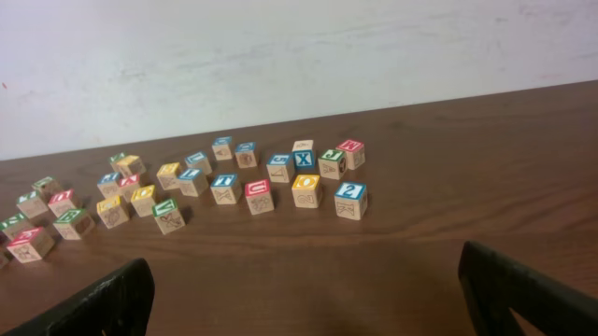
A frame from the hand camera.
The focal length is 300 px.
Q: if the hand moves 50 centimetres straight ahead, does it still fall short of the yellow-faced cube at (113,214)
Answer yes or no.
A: no
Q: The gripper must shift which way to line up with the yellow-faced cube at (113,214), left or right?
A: left
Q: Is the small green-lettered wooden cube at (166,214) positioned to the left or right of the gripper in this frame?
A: left
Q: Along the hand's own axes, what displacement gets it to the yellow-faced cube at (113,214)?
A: left 25.2 centimetres, down 16.0 centimetres and forward 27.5 centimetres
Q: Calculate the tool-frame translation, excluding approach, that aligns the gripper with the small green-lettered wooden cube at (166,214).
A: left 16.3 centimetres and down 13.9 centimetres
